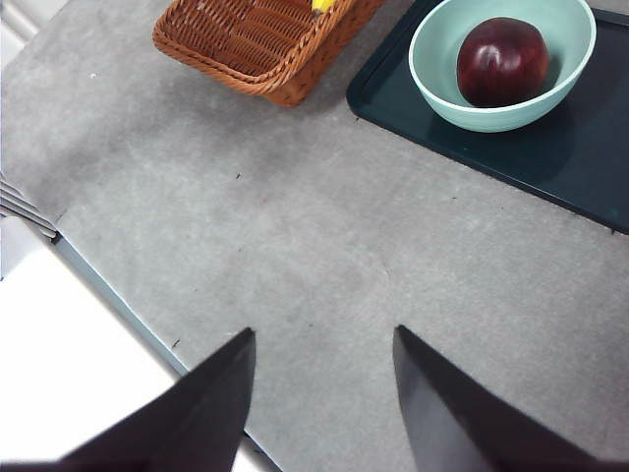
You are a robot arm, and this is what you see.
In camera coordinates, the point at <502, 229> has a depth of 31.4 centimeters.
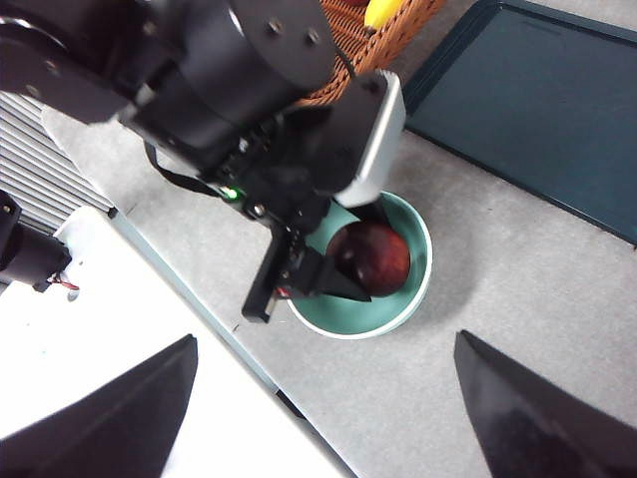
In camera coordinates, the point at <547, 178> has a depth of 35.9 centimeters.
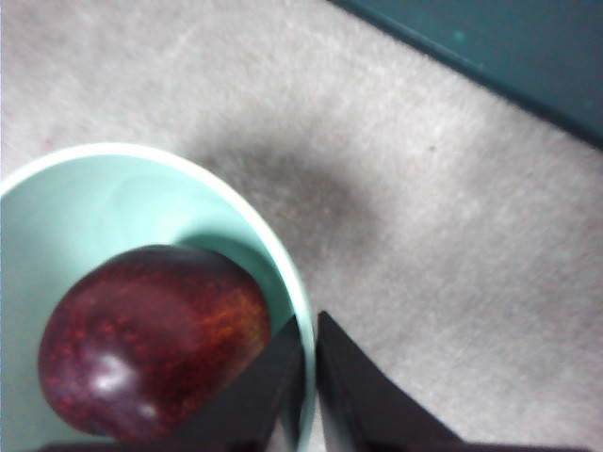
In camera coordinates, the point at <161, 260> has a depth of 12.3 centimeters.
